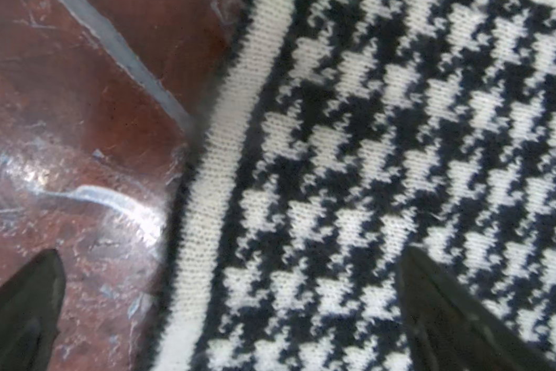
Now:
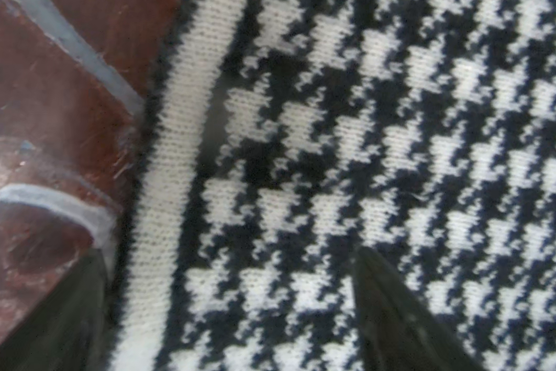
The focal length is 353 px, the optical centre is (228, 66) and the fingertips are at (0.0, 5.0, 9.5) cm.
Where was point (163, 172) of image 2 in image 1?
[208, 181]
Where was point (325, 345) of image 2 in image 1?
[346, 348]
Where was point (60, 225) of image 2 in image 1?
[121, 222]
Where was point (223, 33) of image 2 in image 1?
[263, 67]
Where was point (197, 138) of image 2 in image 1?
[237, 154]
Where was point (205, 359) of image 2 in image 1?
[238, 349]
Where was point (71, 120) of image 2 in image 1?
[133, 134]
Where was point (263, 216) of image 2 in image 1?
[292, 225]
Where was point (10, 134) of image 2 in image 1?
[85, 144]
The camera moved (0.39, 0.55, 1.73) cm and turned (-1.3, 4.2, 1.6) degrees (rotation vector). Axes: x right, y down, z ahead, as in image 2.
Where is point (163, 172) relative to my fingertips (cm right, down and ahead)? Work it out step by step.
Match in image 1: (208, 181)
Lens distortion: small
Corrected for the turn = (208, 181) rotated by (1.3, -4.2, -1.6) degrees = (185, 174)
Parallax in x = 185 − 163 = 22 px
Pixels from centre = 185 − 228 = -43 px
Depth = (focal length × move right − pixels from centre × move ahead) ÷ parallax = (353 × 0.39 − (-43) × 1.73) ÷ 22 = (137.67 − (-74.39)) ÷ 22 = 212.06 ÷ 22 = 9.6 cm
Right of the camera ≈ -1.8 cm
Down from the camera ≈ 2.7 cm
From the fingertips = (right, down, depth) − fingertips = (-1.8, 2.7, 9.6) − (0.0, 5.0, 9.5) = (-1.8, -2.3, 0.1) cm
Is that point where the fingertips would close? no
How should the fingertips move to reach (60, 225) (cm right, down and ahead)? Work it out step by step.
Match in image 1: (121, 222)
Lens distortion: small
Corrected for the turn = (121, 222) rotated by (1.3, -4.2, -1.6) degrees = (98, 220)
Parallax in x = 98 − 60 = 38 px
Pixels from centre = 98 − 228 = -130 px
Depth = (focal length × move right − pixels from centre × move ahead) ÷ parallax = (353 × 0.39 − (-130) × 1.73) ÷ 38 = (137.67 − (-224.9)) ÷ 38 = 362.57 ÷ 38 = 9.5 cm
Right of the camera ≈ -4.6 cm
Down from the camera ≈ 4.0 cm
From the fingertips = (right, down, depth) − fingertips = (-4.6, 4.0, 9.5) − (0.0, 5.0, 9.5) = (-4.6, -1.0, 0.0) cm
Is that point where the fingertips would close? maybe
